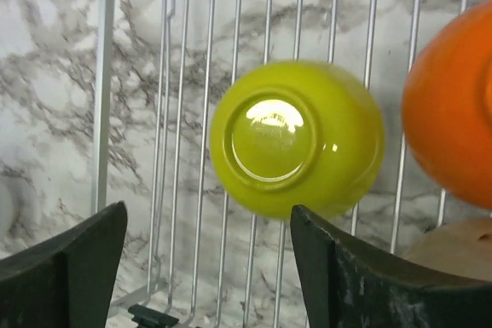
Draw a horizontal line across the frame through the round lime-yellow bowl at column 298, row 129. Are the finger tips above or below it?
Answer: below
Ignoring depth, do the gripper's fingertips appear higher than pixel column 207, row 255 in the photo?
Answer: yes
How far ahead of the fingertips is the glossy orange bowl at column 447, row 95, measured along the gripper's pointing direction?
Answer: 0.047 m
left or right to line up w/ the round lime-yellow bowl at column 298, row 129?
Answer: right
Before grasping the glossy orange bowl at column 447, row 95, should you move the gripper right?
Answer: yes
